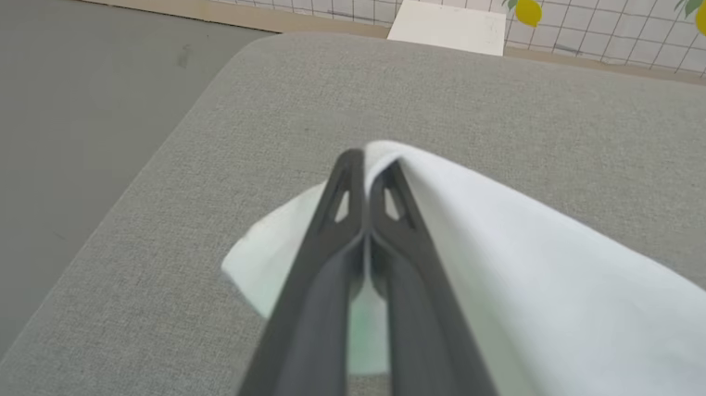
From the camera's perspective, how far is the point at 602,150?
0.363 metres

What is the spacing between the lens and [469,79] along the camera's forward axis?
1.398 ft

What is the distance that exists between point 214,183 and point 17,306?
55.3 centimetres

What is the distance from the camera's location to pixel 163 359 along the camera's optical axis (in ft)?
0.937

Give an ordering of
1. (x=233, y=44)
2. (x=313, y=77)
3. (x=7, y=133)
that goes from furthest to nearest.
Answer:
(x=233, y=44) → (x=7, y=133) → (x=313, y=77)

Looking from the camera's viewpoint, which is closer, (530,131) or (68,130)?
(530,131)

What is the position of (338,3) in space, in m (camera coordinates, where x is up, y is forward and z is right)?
(0.443, 0.977, -0.033)

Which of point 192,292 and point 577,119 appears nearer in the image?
point 192,292

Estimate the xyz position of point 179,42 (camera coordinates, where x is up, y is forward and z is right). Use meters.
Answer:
(0.390, 1.082, -0.436)

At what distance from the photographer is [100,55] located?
105.2cm

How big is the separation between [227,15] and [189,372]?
100.5 cm

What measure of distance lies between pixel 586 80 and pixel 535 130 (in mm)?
111

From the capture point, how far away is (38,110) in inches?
37.18

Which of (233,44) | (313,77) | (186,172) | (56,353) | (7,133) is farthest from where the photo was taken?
(233,44)

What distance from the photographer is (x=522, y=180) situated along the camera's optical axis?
0.345 meters

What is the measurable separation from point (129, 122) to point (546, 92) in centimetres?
82.4

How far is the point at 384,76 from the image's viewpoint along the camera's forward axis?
1.421 ft

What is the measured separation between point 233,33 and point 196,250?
92.1cm

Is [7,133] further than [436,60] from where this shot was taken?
Yes

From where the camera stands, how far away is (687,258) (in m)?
0.304

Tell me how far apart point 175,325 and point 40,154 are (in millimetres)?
781

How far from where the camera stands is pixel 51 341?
0.992 feet

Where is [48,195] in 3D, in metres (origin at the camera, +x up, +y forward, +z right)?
(0.004, 0.818, -0.556)
